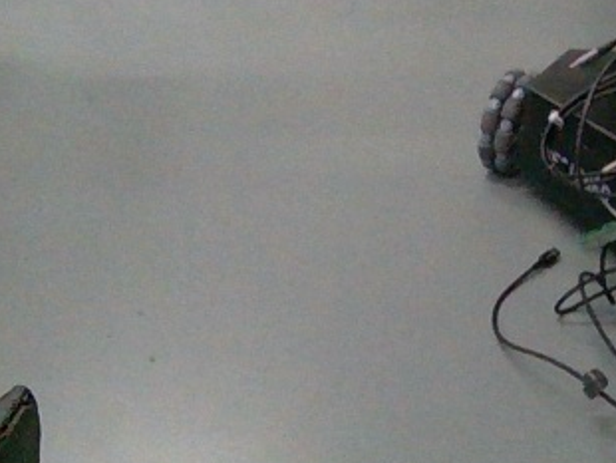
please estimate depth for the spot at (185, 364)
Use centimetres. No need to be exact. approx. 85 centimetres
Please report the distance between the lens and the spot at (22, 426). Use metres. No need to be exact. approx. 0.09 metres
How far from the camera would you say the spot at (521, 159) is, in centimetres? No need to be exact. approx. 109 centimetres
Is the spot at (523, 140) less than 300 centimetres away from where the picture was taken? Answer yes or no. yes
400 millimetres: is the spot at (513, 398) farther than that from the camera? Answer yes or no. yes
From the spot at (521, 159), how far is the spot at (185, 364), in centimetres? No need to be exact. approx. 55 centimetres
